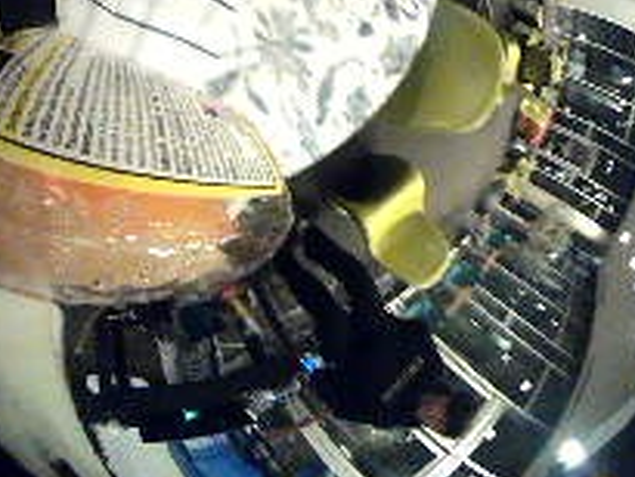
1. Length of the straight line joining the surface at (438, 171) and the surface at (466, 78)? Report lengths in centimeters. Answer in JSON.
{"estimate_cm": 215.3}
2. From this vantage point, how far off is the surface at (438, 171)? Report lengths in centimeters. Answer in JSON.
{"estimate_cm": 245.7}
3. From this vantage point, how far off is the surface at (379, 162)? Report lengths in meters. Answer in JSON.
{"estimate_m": 1.638}
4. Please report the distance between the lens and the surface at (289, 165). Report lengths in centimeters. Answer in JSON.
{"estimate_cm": 35.0}
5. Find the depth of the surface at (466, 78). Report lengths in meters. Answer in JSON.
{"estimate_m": 0.527}
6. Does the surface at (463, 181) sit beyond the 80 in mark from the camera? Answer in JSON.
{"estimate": true}
